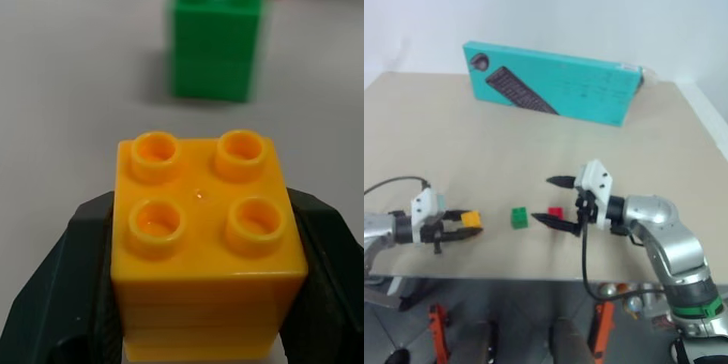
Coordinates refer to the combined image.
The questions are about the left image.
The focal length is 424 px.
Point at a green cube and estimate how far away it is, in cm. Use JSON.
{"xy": [217, 25], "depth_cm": 13.5}
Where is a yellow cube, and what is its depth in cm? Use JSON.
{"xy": [208, 245], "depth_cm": 7.0}
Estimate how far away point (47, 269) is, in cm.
6.9
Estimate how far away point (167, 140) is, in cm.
8.2
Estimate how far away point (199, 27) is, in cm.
13.7
